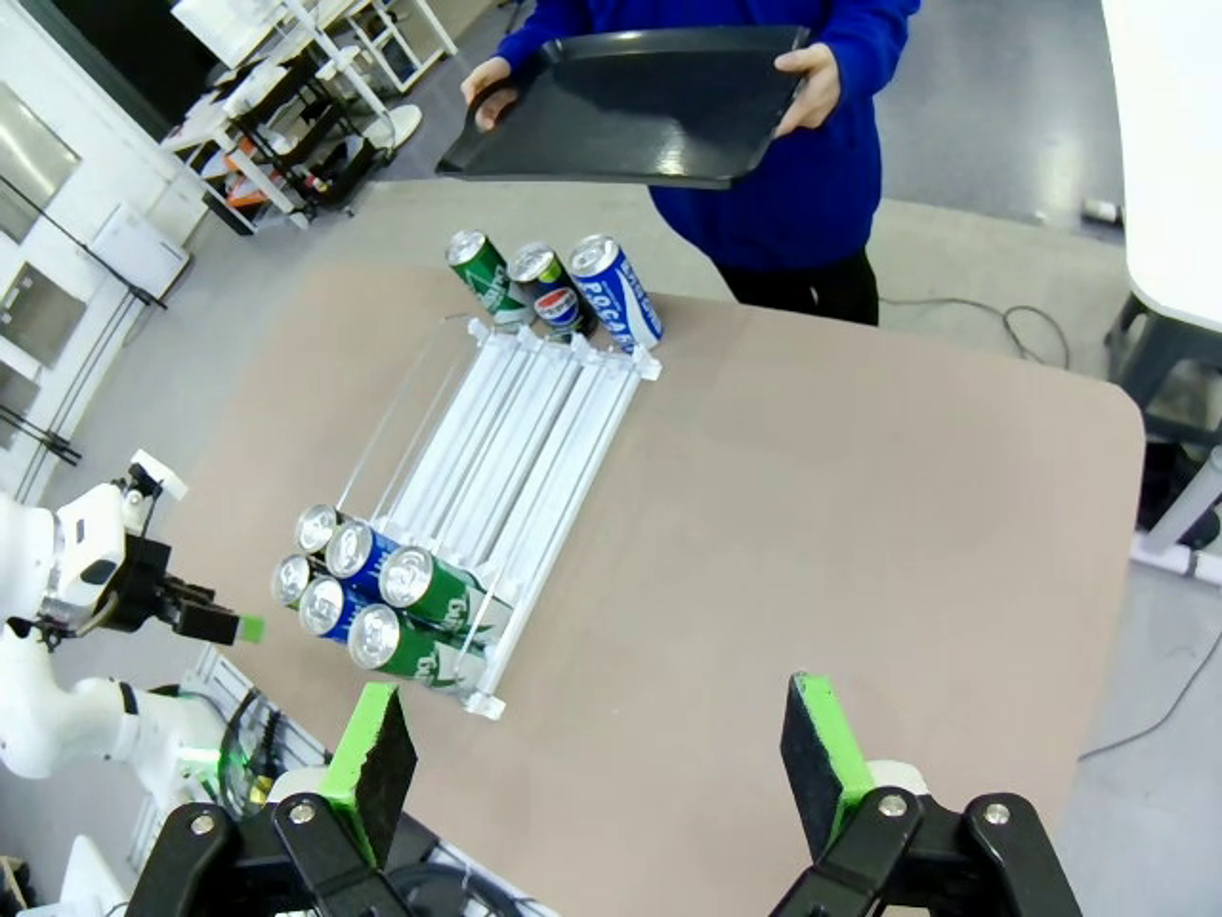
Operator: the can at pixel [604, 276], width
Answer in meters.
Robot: About 0.049 m.
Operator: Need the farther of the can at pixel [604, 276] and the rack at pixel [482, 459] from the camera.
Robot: The rack.
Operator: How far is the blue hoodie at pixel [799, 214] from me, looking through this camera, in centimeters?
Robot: About 82.1 cm.
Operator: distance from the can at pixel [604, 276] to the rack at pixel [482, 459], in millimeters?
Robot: About 237 mm.
